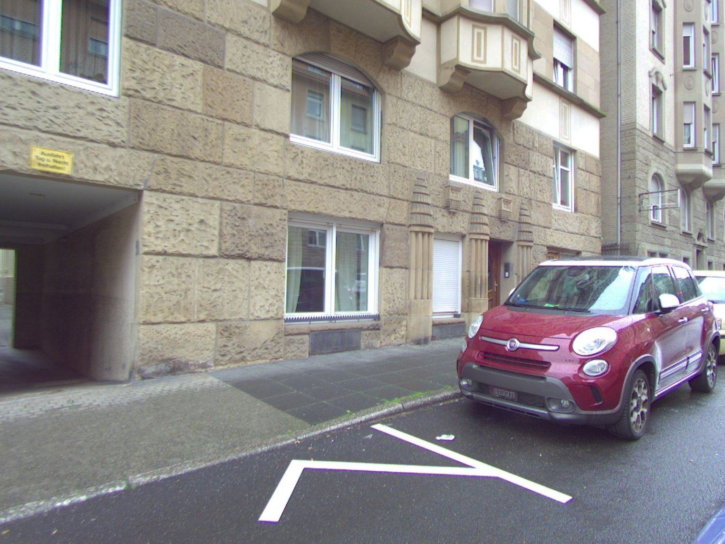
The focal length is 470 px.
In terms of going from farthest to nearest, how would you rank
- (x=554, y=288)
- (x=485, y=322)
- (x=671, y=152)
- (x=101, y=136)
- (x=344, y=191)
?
(x=671, y=152), (x=344, y=191), (x=554, y=288), (x=101, y=136), (x=485, y=322)

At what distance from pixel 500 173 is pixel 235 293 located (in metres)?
7.21

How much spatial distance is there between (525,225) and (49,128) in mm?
9673

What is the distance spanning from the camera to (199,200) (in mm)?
6298

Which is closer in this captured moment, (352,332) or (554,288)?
(554,288)

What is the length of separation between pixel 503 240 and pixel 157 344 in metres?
8.44

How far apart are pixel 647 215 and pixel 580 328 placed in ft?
50.3

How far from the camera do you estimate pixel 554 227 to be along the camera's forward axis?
41.0ft

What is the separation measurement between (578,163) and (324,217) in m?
9.22

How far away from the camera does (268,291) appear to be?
702 centimetres

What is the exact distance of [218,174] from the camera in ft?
21.2

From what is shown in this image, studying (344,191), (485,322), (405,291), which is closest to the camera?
(485,322)

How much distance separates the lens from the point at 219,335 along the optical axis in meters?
6.50

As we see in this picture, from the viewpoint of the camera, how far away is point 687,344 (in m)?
5.15

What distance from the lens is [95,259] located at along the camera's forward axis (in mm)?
7819

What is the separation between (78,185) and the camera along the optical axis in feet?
19.5

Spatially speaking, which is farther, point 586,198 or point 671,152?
point 671,152

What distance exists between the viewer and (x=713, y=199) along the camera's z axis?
2316cm

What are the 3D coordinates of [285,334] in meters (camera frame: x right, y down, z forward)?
(-1.18, 0.91, 7.18)

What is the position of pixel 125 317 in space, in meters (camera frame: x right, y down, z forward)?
(-3.17, 0.59, 6.34)

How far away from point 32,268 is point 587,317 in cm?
1387

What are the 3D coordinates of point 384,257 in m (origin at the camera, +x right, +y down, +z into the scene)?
(0.40, -0.24, 8.52)

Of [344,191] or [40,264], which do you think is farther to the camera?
[40,264]
